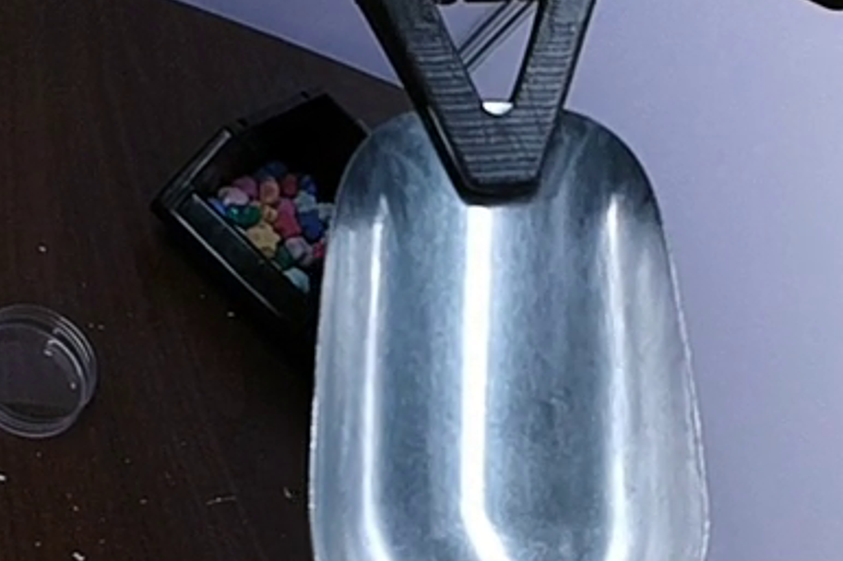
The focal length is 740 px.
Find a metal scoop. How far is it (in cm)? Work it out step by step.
Location: (512, 496)
Endpoints: (311, 491), (704, 491)
Size in pixels = 704 - 311 = 393 px
Real size: about 5.9 cm
Depth = focal length * real size / size in pixels = 740 * 5.9 / 393 = 11.1 cm
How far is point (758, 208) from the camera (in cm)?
68.9
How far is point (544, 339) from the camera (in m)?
0.129
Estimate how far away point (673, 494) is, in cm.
10.9
